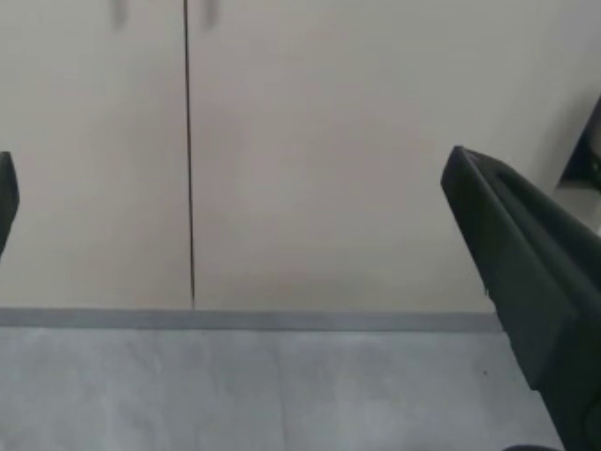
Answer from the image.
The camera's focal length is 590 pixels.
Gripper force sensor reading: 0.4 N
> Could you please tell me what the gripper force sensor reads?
It reads 0.4 N.
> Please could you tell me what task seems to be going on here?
No clear task can be seen, as the gripper is not holding anything and is simply facing a pair of closed doors.
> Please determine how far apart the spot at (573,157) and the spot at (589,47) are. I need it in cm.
The distance is about 14.1cm.
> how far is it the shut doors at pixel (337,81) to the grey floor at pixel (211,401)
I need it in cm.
~47.2cm
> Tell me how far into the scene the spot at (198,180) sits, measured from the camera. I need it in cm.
Close to 62.6cm.
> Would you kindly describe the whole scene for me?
Two plain, pale cabinet-like doors fill most of the view, with a thin dark gap between them and a grey strip along the bottom. Below them is a pale grey surface that looks like a floor. Dark gripper fingers come in from the left and right edges, and another dark object is partly visible at the far right.
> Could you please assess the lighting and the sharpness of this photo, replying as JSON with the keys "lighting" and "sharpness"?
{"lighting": "dim and fairly even, with soft shadows", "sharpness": "slightly soft"}
